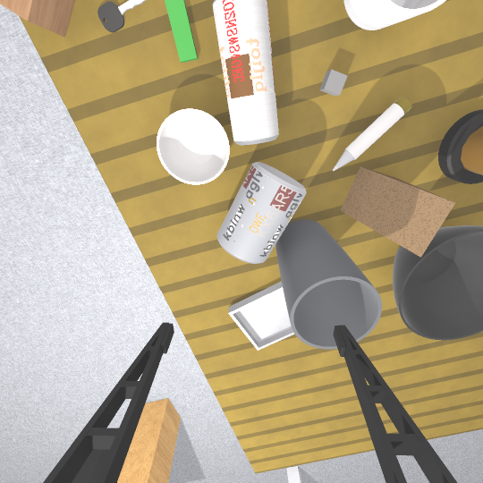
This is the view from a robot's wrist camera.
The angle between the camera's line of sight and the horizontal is 65°.
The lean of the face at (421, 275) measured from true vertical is 90°.
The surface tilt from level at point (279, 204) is 10°.
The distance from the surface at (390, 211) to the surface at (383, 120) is 10.9 cm.
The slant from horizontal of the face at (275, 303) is 0°.
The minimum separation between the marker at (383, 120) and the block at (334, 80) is 5.5 cm.
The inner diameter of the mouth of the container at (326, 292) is 8.3 cm.
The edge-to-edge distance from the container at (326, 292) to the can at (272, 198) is 0.9 cm.
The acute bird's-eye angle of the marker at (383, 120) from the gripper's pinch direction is 46°.
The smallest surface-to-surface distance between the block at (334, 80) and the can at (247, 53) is 5.6 cm.
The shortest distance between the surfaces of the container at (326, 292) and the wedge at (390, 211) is 3.3 cm.
